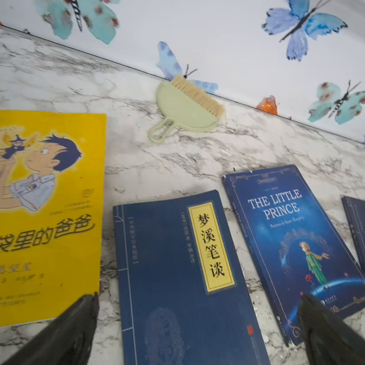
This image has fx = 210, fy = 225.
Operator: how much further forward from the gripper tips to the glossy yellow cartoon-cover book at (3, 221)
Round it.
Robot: 9cm
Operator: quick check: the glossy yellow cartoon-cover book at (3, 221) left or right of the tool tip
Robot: left
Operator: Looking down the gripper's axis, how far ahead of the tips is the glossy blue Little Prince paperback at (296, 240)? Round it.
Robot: 16cm
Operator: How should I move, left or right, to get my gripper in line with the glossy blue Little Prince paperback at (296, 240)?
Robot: right
